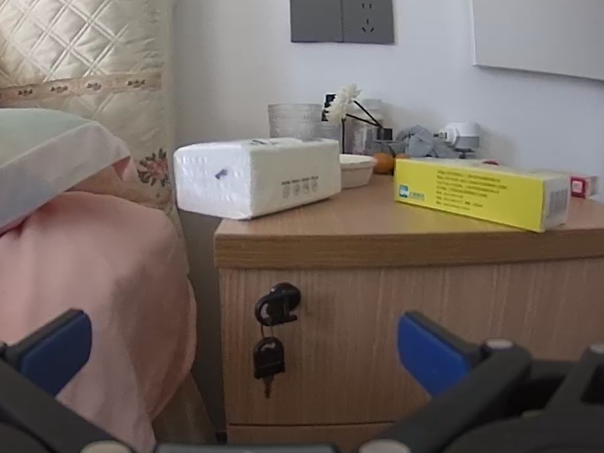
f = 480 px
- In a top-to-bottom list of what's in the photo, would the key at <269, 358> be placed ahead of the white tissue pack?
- no
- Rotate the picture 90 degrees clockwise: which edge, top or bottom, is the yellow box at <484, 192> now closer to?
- bottom
